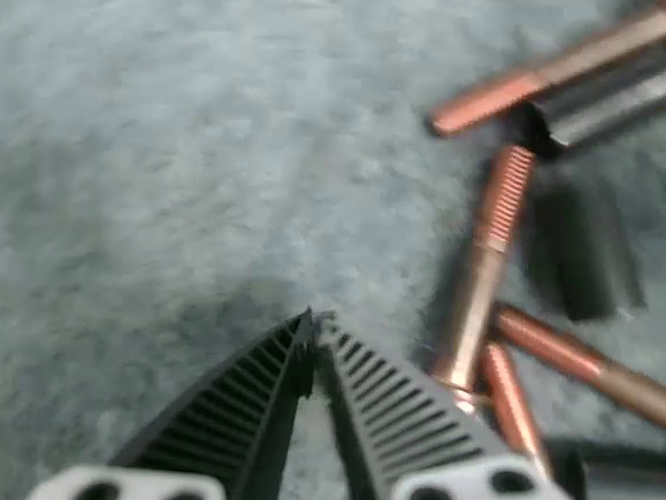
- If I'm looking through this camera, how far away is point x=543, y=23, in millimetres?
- around 143 millimetres
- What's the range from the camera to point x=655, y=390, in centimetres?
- around 12.6 centimetres
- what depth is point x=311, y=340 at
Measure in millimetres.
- around 121 millimetres
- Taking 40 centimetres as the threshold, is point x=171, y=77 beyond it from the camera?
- nope
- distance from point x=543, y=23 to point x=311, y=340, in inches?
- around 4.2 inches
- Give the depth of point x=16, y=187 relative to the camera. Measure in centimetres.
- around 16.9 centimetres
